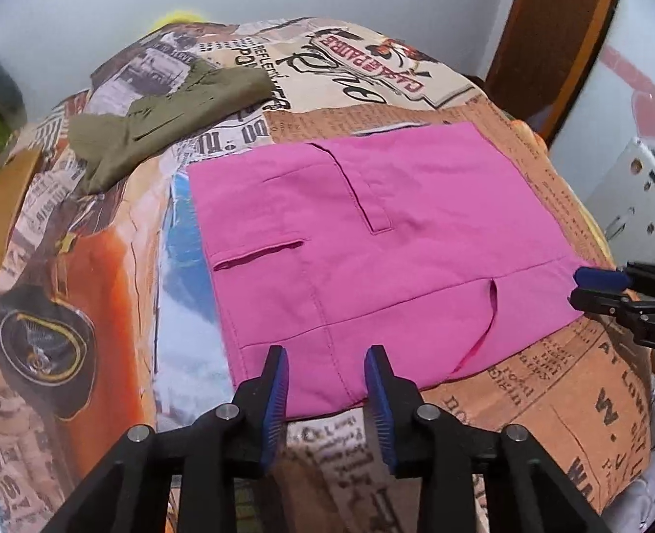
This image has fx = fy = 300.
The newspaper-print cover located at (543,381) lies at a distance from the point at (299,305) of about 5.3 in.
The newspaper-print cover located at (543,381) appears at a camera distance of 4.7 in.
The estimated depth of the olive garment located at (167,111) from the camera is 13.3 in.
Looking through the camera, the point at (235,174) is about 7.4 in away.
